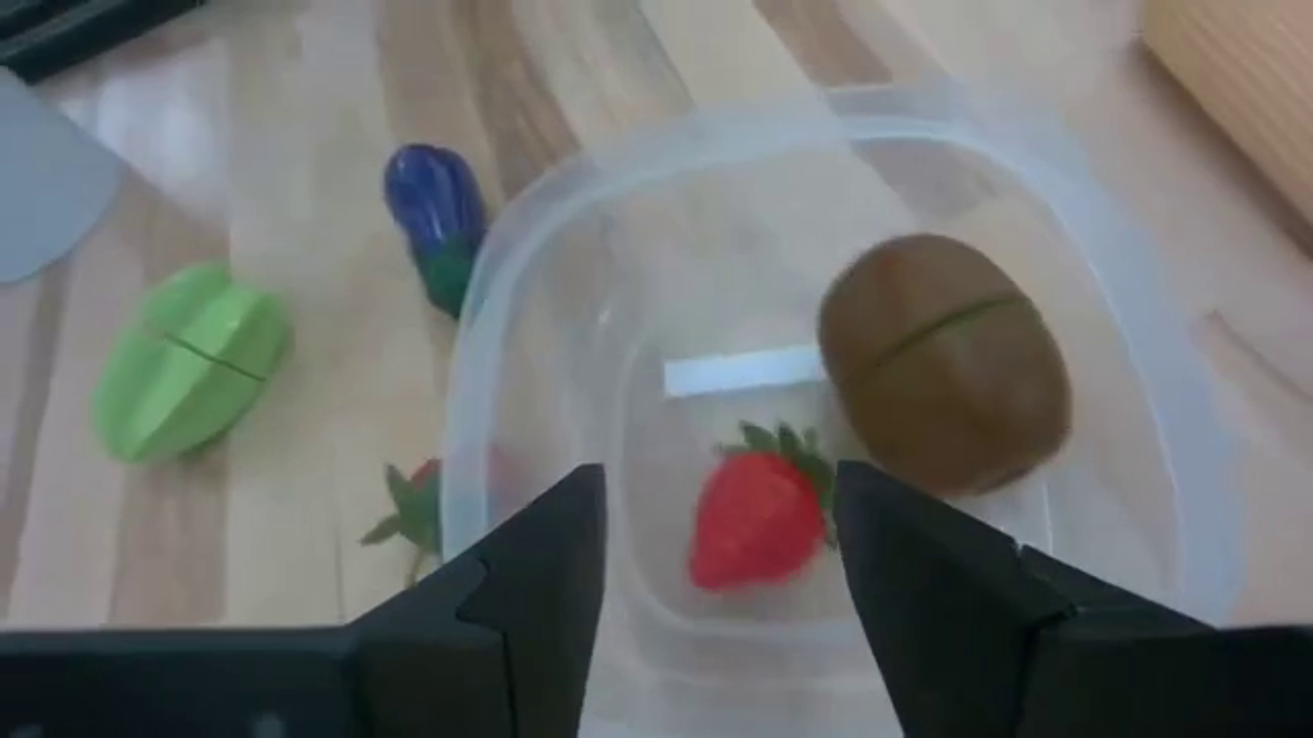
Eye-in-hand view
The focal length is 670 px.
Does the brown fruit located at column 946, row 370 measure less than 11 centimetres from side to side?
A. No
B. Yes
B
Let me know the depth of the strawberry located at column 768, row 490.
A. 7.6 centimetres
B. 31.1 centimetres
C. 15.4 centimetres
C
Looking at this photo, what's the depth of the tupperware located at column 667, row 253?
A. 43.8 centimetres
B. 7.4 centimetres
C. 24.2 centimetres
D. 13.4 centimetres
C
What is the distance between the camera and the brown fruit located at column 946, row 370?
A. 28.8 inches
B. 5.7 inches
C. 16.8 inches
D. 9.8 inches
B
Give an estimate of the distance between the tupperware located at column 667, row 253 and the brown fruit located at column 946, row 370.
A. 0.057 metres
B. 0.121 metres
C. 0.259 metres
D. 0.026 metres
B
